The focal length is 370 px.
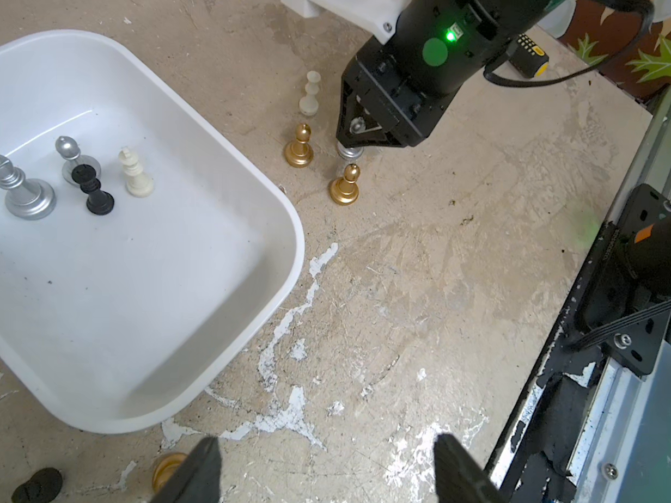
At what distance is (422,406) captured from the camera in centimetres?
27.7

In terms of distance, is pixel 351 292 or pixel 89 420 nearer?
pixel 89 420

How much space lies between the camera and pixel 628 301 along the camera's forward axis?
341 millimetres

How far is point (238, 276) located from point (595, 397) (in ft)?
1.01

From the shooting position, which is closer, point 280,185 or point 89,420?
point 89,420

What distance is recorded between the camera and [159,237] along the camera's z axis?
10.94 inches

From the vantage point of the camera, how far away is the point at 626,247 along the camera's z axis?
353 mm

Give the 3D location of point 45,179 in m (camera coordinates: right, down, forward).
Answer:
(-0.220, -0.051, 0.274)

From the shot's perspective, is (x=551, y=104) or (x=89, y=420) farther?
(x=551, y=104)

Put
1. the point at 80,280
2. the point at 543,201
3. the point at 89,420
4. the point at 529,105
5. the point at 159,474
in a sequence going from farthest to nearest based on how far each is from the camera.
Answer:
the point at 529,105 > the point at 543,201 > the point at 80,280 > the point at 159,474 > the point at 89,420

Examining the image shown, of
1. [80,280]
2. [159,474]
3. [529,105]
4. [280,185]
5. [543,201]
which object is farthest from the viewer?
[529,105]

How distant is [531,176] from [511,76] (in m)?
0.14

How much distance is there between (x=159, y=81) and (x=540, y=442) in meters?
0.38

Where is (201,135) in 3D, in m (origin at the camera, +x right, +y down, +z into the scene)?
(-0.093, -0.076, 0.255)

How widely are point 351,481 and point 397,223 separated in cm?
19.4

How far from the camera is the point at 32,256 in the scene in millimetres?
253

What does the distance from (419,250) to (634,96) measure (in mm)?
475

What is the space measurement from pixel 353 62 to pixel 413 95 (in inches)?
1.72

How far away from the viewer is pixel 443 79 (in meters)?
0.22

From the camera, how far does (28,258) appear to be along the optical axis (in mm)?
252

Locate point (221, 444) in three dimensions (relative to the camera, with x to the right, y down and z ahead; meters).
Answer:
(-0.075, 0.118, 0.239)

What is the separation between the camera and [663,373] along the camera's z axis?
1.082 ft

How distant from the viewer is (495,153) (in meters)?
0.39
